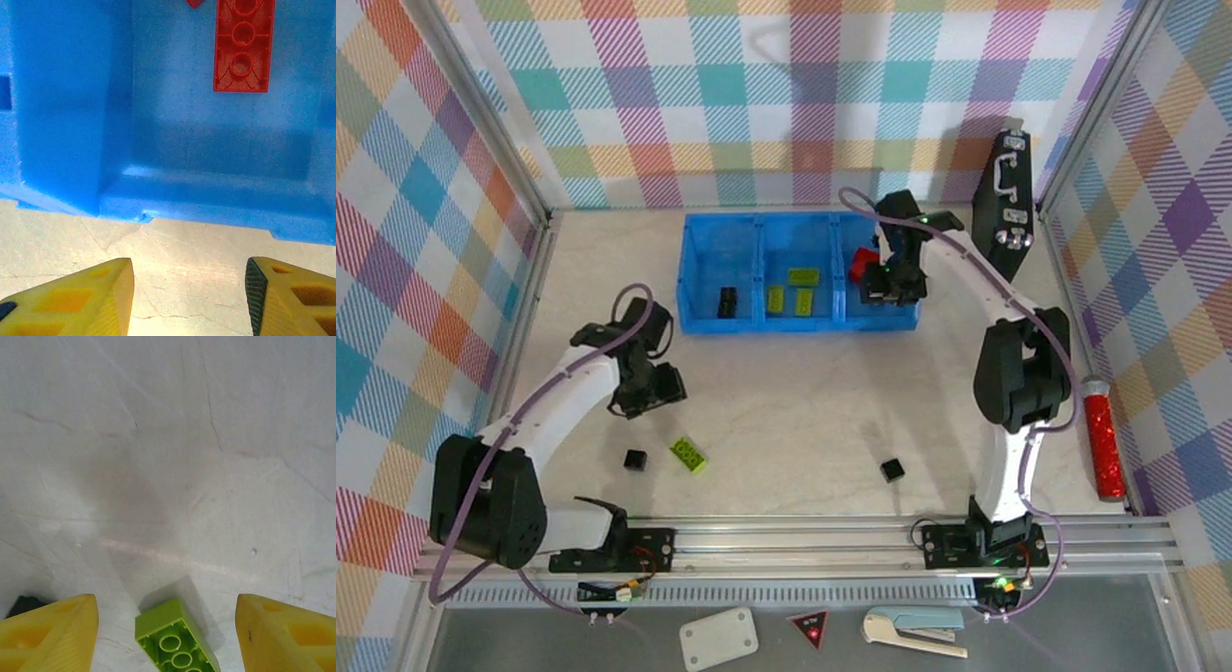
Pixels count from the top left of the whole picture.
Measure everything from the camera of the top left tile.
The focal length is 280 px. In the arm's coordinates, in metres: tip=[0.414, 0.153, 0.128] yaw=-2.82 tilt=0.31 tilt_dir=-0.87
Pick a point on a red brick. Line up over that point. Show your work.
Red brick: pixel (243, 46)
Going straight down, the gripper lands at: (201, 216)
Gap right in the picture ~ 0.022 m
Gap up in the picture ~ 0.093 m
Picture right, in the arm's axes = (cos(yaw), sin(yaw)) = (cos(-2.82), sin(-2.82)) = (-0.949, -0.316)
Picture up, in the arm's axes = (-sin(yaw), cos(yaw)) = (0.316, -0.949)
Move = gap right * picture right + gap up * picture up = 0.022 * (-0.949, -0.316) + 0.093 * (0.316, -0.949) = (0.009, -0.095) m
Goal = tip + move = (0.414, 0.153) + (0.009, -0.095) = (0.423, 0.058) m
Distance to move = sqrt(0.009**2 + (-0.095)**2) = 0.095 m
Lined up before moving (within 0.02 m)? 0.095 >= 0.02, so no
